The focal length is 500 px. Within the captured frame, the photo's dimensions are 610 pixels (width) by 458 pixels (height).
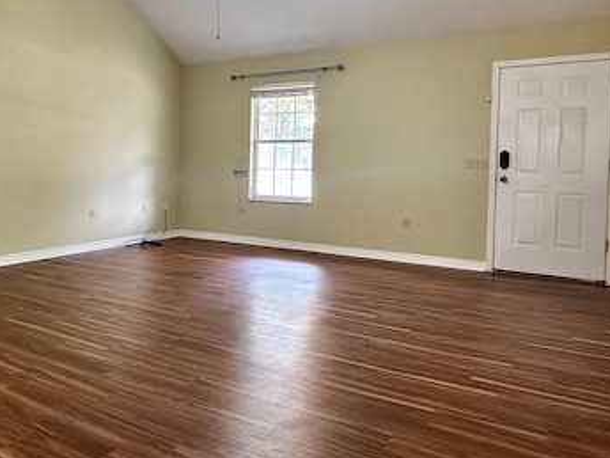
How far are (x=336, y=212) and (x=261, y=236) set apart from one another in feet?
3.58

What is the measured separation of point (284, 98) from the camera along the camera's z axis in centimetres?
632

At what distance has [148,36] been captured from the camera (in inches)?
240

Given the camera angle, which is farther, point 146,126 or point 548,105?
point 146,126

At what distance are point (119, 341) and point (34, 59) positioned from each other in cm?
342

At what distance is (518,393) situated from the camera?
254cm

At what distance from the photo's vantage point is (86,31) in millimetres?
5122

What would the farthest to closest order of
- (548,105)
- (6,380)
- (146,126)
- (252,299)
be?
(146,126) → (548,105) → (252,299) → (6,380)

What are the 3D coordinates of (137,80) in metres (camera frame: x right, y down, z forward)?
(-2.16, -1.91, 5.99)

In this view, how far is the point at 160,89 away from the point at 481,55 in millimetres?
3900

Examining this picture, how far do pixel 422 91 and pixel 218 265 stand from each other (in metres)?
2.88

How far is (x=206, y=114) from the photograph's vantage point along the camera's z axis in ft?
22.1

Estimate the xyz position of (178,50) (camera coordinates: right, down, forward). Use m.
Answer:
(-1.77, -2.49, 6.52)

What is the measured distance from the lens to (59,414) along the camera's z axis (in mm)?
1943

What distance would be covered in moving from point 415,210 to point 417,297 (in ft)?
5.53

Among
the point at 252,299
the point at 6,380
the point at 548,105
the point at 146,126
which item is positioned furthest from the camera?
the point at 146,126

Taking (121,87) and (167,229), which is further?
(167,229)

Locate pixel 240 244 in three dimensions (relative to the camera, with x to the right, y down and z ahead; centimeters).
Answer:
(-90, 17, 663)

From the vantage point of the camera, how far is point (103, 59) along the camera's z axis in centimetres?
542

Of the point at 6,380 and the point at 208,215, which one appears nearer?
the point at 6,380

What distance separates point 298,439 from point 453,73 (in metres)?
4.52

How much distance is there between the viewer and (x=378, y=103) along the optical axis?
5.77 m

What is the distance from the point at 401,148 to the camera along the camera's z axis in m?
5.72
